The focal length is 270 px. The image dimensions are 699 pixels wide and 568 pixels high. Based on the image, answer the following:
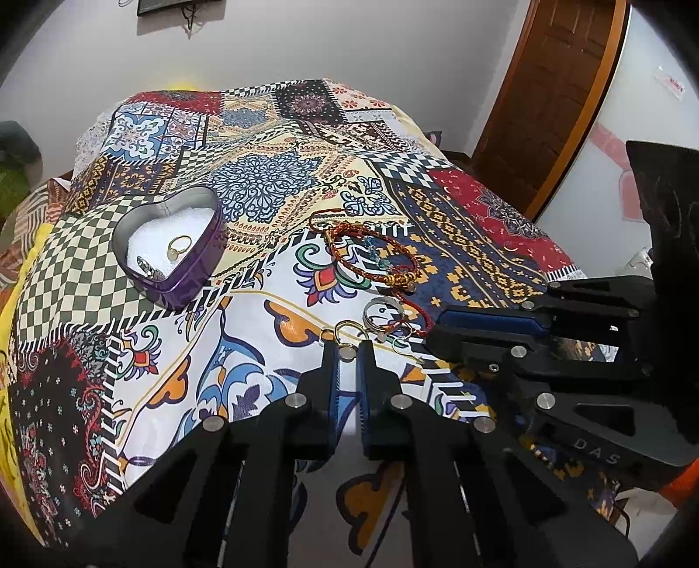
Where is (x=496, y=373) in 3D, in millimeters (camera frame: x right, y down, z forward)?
(63, 39, 98)

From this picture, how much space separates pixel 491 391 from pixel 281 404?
0.099 metres

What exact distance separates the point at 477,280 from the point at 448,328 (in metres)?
0.070

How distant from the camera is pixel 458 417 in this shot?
0.103m

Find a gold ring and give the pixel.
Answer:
[347, 327]

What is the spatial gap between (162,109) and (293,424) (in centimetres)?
61.1

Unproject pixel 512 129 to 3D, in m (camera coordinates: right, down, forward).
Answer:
(1.171, -1.103, 1.450)

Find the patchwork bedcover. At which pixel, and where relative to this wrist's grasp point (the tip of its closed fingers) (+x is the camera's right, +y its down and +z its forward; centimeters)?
[271, 192], offset (-7.5, -12.0, 10.9)

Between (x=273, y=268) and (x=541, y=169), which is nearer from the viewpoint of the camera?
(x=273, y=268)

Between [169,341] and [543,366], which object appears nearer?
[543,366]

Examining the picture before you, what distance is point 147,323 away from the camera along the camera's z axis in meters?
0.152

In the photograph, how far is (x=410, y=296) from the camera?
15.5cm

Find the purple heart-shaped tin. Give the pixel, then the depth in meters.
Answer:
(192, 284), 0.168 meters

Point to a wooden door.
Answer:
[559, 88]

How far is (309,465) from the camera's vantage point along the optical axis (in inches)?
3.45

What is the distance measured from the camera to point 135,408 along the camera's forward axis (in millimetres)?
107

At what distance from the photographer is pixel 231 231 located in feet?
0.703

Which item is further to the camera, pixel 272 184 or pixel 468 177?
pixel 468 177

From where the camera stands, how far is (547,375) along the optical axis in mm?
75

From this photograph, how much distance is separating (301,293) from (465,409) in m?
0.103

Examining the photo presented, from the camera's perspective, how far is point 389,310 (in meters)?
0.147
